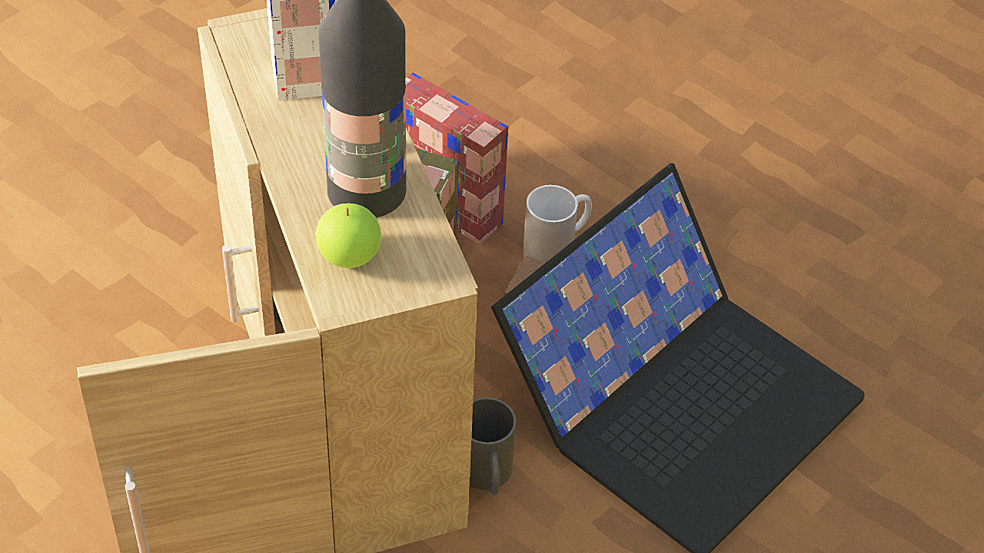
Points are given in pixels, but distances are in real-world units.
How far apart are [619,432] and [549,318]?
0.182 metres

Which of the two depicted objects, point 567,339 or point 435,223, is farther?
point 567,339

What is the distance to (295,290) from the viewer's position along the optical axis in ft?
6.956

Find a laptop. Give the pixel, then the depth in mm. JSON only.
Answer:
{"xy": [666, 371], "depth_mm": 2340}

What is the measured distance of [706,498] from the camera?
7.244 ft

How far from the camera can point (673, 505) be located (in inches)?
86.56

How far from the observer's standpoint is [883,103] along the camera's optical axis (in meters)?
2.721

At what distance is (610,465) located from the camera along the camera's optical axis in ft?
7.338

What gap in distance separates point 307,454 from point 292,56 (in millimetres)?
452

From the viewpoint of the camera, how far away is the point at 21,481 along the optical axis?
2204mm

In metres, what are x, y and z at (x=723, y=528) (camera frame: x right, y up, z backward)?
(0.290, -0.317, -2.179)

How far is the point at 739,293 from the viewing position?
8.043ft

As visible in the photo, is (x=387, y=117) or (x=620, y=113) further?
(x=620, y=113)

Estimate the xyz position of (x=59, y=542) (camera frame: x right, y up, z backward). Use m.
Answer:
(-0.536, -0.330, -2.147)

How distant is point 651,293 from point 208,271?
0.625 meters

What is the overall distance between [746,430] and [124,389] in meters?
0.875

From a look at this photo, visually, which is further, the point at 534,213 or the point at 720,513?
the point at 534,213

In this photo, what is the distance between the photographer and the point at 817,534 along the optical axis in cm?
219.1
